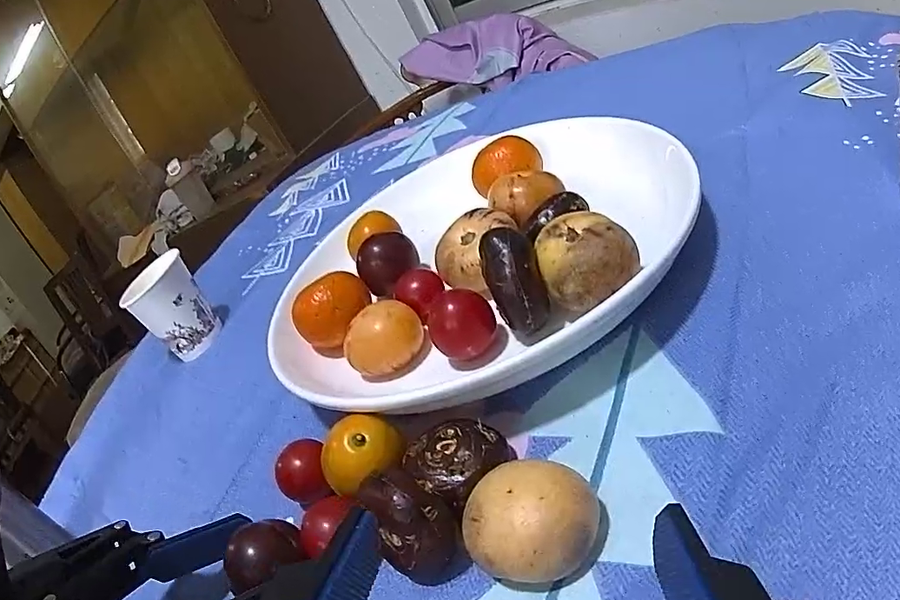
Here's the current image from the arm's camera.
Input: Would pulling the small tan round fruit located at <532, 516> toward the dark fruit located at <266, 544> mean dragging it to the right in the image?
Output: no
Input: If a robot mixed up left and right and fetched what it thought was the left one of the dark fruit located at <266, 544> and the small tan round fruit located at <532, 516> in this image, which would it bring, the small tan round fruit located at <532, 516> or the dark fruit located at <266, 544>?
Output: the small tan round fruit
